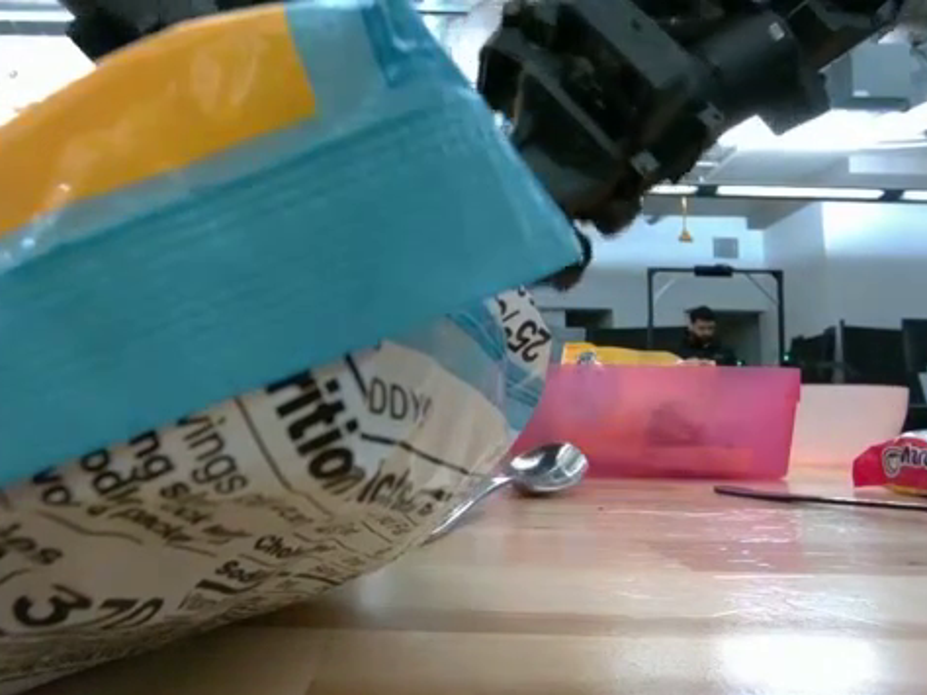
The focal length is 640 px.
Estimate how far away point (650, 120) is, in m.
0.229
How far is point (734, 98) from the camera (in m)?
0.300
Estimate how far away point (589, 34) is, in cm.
25.4
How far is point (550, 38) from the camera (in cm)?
24.8
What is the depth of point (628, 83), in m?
0.247
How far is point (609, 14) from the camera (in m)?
0.222
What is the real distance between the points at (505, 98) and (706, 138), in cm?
10.2
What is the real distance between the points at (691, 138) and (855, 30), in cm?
10.4
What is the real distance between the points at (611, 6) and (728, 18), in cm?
12.1
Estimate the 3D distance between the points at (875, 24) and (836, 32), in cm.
1.6
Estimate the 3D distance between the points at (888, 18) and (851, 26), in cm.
1.7
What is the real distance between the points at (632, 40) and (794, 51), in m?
0.144
